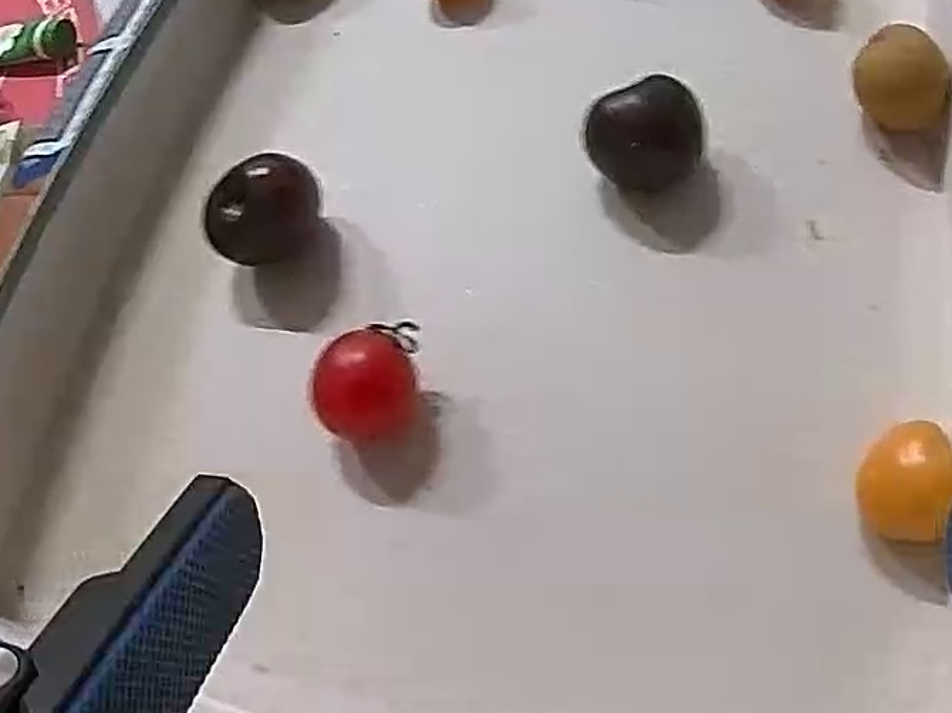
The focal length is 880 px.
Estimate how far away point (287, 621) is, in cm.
15.3
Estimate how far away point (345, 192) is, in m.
0.209
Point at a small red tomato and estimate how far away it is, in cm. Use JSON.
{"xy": [360, 385], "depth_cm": 16.1}
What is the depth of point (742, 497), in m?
0.163
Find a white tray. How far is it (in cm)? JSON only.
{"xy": [596, 610], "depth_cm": 15.3}
